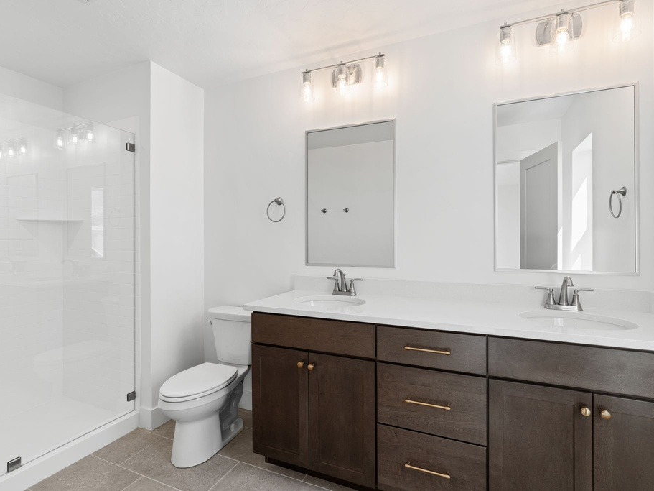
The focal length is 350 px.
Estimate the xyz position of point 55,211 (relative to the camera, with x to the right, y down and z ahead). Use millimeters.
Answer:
(-1604, -199, 2043)

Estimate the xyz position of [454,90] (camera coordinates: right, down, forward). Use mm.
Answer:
(726, -882, 1975)

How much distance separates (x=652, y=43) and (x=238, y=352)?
9.15 ft

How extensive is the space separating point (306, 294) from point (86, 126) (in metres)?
1.74

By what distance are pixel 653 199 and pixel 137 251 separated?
2.92 meters

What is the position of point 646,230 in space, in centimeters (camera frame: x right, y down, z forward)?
(150, -7, 163)

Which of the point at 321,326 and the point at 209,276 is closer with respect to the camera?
the point at 321,326

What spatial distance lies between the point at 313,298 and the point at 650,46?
2.10m

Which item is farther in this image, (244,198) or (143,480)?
(244,198)

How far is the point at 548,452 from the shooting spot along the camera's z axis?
1294mm

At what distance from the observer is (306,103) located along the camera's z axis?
2371 millimetres

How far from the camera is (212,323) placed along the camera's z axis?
2400 millimetres

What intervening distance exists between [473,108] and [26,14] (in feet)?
8.04

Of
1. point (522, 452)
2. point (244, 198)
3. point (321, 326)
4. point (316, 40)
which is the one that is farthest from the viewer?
point (244, 198)

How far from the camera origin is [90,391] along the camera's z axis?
7.14 feet

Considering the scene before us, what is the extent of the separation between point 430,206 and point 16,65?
9.64ft

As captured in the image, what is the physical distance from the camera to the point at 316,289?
2.31 m

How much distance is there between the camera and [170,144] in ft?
8.09

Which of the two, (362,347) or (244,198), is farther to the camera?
(244,198)

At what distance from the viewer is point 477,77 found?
193cm

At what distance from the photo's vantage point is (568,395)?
1.27 m

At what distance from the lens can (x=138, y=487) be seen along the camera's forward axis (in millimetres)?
1728

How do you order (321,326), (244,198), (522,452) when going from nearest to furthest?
(522,452) → (321,326) → (244,198)
